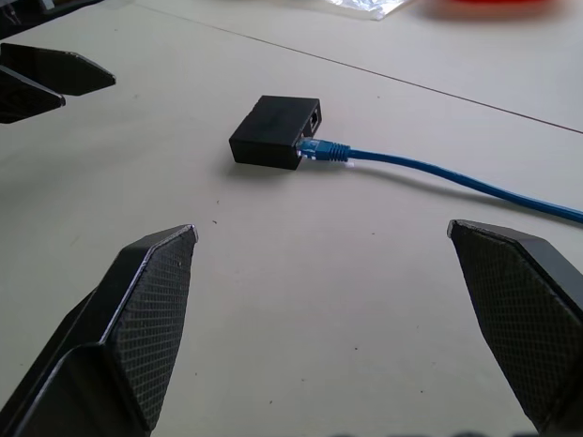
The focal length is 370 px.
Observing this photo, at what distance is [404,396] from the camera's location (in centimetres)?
12.7

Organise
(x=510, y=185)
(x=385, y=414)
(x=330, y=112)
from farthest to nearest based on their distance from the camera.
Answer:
1. (x=330, y=112)
2. (x=510, y=185)
3. (x=385, y=414)

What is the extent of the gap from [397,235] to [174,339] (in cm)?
12.6

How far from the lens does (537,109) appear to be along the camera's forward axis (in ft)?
0.762

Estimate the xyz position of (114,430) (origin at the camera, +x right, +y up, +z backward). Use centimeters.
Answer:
(-3.0, -3.6, -6.2)

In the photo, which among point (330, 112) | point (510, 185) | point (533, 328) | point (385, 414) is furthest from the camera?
point (330, 112)

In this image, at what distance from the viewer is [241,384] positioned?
140 millimetres

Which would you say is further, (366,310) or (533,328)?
(366,310)

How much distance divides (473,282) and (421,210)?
0.331ft

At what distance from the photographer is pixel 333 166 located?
8.90 inches

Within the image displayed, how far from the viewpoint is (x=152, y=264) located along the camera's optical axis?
0.073 m

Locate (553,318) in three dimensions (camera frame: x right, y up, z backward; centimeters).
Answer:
(4.5, -1.7, -6.3)

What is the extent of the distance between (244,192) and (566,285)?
18.1 cm

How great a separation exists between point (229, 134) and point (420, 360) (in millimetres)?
204

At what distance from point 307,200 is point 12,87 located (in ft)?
0.625

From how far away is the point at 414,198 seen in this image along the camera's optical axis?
194 millimetres

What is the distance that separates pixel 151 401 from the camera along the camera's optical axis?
6.8 cm

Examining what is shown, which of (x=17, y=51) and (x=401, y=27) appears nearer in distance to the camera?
(x=17, y=51)

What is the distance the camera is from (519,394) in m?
0.071

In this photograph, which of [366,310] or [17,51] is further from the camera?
[17,51]

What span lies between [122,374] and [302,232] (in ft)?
0.458

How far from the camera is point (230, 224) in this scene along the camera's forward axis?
0.683ft

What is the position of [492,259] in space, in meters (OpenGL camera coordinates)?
(0.044, -0.009, -0.081)
